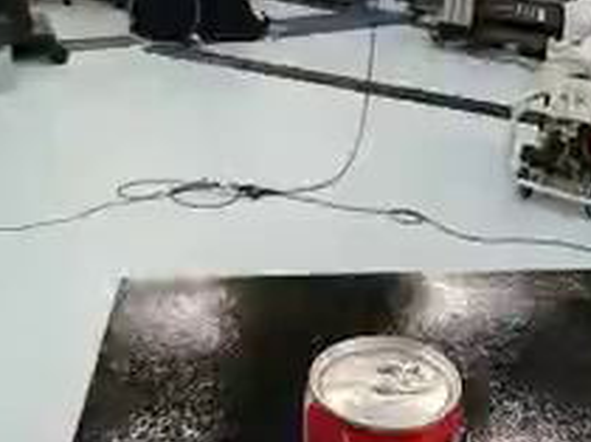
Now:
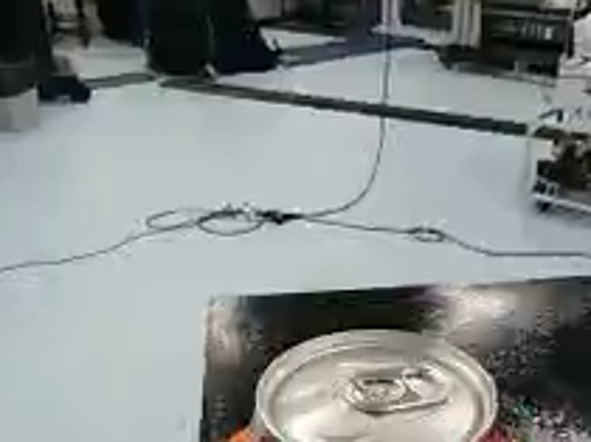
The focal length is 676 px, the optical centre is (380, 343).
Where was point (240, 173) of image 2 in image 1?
[217, 144]
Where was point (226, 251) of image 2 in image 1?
[198, 225]
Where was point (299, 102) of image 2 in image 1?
[285, 74]
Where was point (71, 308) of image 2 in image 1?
[31, 277]
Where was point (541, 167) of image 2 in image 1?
[525, 152]
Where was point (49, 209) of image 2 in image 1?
[16, 173]
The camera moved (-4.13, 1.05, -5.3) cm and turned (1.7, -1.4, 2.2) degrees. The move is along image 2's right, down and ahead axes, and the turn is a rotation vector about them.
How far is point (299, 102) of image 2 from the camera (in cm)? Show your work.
Same point in image 1: (285, 74)
Lens distortion: small
Corrected for the turn = (285, 74) rotated by (-1.7, 1.4, -2.2) degrees = (293, 101)
Shift in x = 293 - 299 = -6 px, too small to triangulate
Depth by eye: about 471.1 cm
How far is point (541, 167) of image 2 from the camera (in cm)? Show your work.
Same point in image 1: (525, 152)
Lens distortion: small
Corrected for the turn = (525, 152) rotated by (-1.7, 1.4, -2.2) degrees = (534, 167)
Shift in x = 534 - 541 = -7 px, too small to triangulate
Depth by eye: about 307.5 cm
